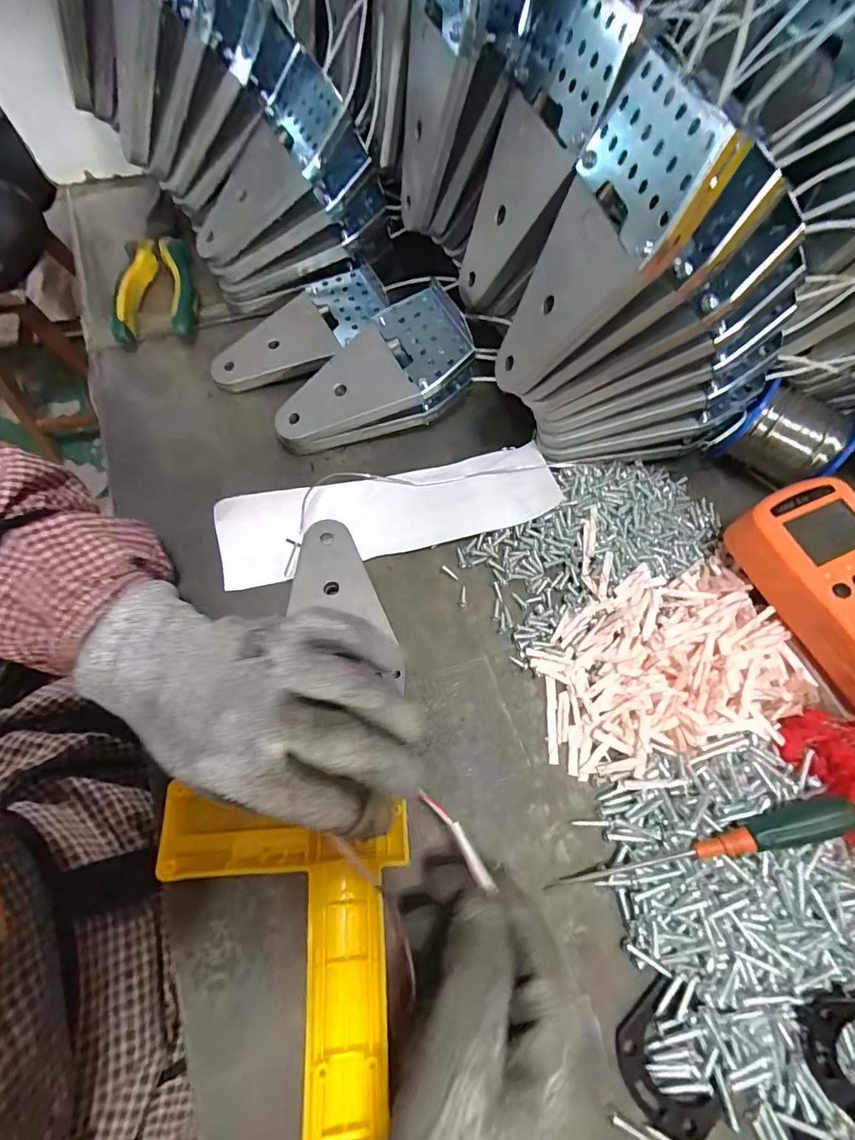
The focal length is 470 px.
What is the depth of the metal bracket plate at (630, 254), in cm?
21.8
